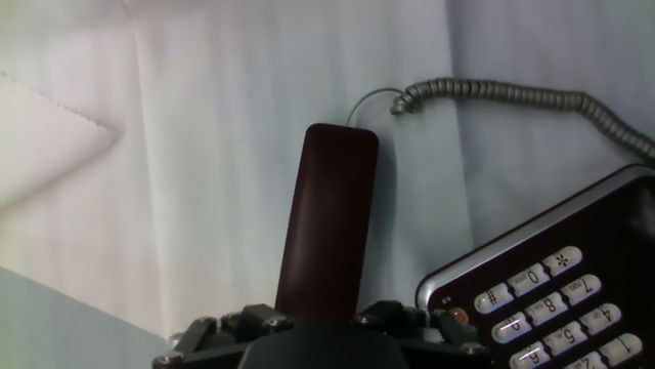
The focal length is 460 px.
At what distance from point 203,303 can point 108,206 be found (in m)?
0.089

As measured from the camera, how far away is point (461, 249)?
0.295m

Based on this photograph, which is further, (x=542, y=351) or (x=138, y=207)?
(x=138, y=207)

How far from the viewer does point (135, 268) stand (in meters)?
0.301

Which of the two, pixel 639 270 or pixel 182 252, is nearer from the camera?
pixel 639 270

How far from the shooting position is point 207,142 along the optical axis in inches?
11.99

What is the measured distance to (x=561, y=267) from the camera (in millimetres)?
263

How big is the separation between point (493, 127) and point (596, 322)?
0.417ft

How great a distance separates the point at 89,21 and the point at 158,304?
0.637 feet

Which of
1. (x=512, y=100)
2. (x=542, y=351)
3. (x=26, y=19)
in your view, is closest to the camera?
(x=542, y=351)

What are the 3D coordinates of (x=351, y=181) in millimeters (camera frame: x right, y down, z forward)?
(13, 1, 274)

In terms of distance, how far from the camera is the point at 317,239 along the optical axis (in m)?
0.267

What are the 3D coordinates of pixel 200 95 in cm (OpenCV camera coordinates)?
(-8.6, -5.6, 30.7)

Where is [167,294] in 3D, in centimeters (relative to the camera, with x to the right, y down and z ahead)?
(-10.5, 7.4, 29.9)

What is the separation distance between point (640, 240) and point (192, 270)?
26.8 centimetres

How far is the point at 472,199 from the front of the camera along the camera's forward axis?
297 millimetres

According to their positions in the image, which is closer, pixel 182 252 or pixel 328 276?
pixel 328 276

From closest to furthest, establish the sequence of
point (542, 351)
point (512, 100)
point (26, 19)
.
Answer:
1. point (542, 351)
2. point (512, 100)
3. point (26, 19)

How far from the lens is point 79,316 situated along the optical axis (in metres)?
0.300

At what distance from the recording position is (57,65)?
1.019ft

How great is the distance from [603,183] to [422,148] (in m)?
0.107

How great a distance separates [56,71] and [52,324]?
6.54 inches

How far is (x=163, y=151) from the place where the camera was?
1.001ft
